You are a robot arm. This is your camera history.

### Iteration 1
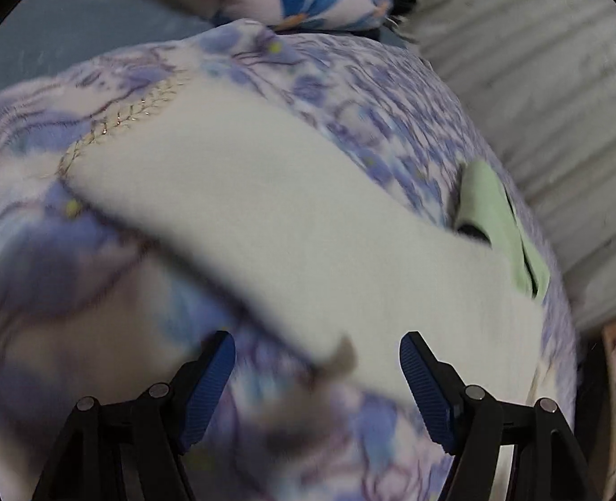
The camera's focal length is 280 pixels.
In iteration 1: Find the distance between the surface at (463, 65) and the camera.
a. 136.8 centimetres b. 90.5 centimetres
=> b

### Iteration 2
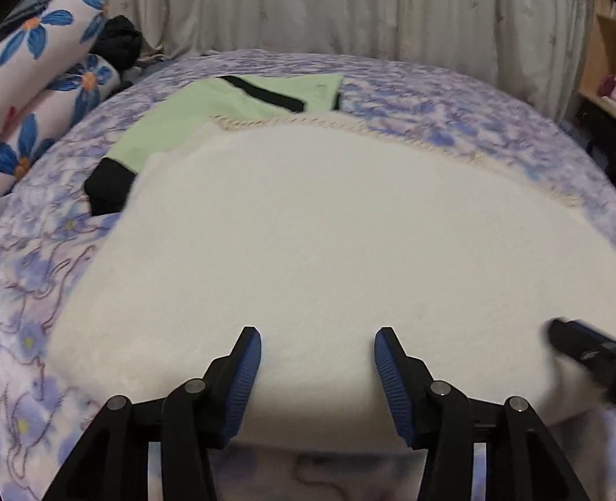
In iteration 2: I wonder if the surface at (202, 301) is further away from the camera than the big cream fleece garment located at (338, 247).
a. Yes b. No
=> b
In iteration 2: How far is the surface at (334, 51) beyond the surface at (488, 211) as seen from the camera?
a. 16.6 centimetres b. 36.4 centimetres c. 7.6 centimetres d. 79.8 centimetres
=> d
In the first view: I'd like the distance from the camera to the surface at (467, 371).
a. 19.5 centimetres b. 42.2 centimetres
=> a
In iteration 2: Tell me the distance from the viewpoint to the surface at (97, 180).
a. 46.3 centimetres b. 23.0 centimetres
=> b
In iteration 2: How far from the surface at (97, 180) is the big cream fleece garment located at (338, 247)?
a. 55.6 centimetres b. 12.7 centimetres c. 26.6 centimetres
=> c
